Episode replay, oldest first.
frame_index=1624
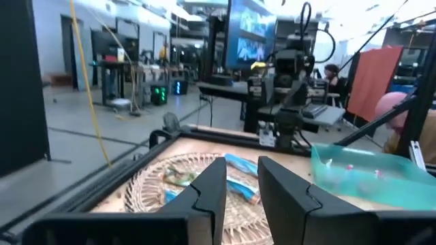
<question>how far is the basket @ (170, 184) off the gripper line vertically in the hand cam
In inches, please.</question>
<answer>9.1 inches down</answer>
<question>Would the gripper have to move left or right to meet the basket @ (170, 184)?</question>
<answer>left</answer>
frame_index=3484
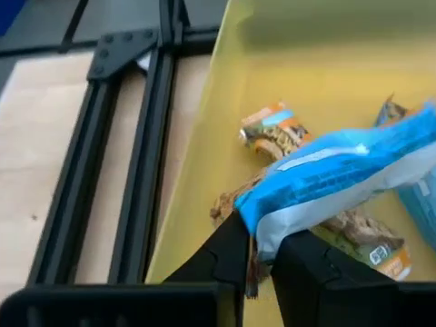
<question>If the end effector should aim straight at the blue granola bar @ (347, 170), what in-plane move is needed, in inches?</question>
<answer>1.1 inches right, 0.9 inches up</answer>
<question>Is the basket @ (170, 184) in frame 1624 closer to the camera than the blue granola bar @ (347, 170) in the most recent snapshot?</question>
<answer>no</answer>
